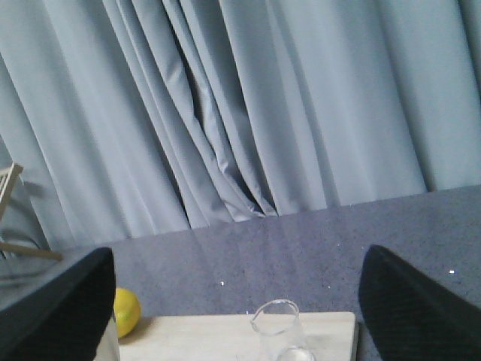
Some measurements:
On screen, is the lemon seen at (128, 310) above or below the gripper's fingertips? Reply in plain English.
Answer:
The lemon seen at (128, 310) appears below the gripper's fingertips in the image.
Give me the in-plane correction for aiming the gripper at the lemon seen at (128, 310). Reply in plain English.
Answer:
Move 15.3 centimetres to the left and 28.1 centimetres down to align with the lemon seen at (128, 310).
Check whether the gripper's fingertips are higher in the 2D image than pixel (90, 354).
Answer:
Yes.
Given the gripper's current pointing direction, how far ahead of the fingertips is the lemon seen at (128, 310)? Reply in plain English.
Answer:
About 31.0 centimetres.
